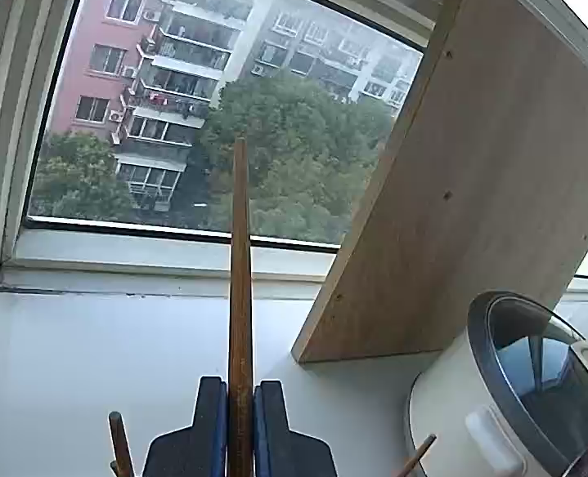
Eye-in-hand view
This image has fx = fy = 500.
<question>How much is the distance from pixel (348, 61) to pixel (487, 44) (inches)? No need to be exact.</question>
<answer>About 6 inches.</answer>
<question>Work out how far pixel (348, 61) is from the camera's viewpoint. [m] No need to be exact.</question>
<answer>About 0.48 meters.</answer>
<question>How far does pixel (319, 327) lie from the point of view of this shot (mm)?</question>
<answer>About 487 millimeters.</answer>
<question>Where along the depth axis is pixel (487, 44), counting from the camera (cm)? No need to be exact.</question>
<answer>About 40 centimeters.</answer>
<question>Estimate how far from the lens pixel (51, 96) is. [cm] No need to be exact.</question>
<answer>About 37 centimeters.</answer>
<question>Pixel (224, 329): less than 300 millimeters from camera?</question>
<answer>Nope.</answer>
